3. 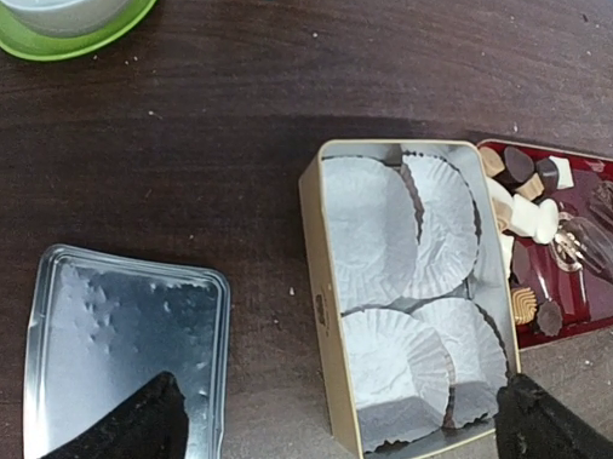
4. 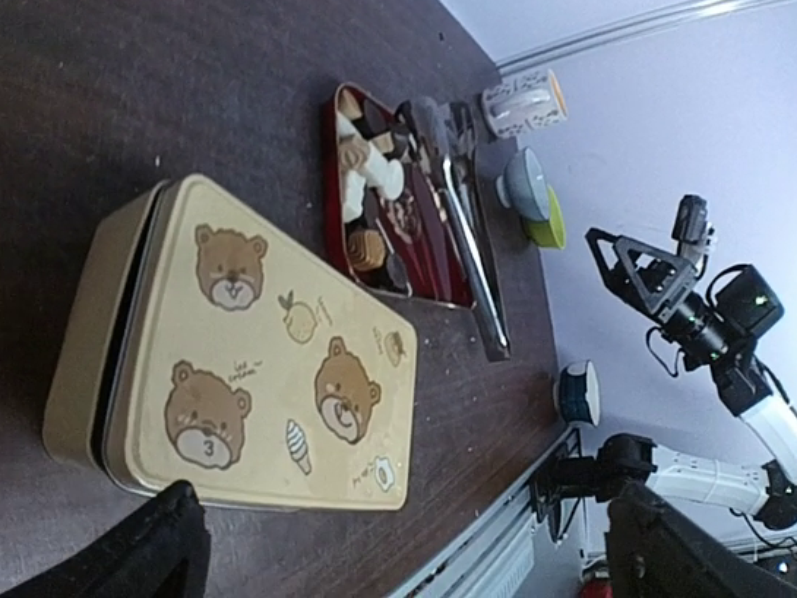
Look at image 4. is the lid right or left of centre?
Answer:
left
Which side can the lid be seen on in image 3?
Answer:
left
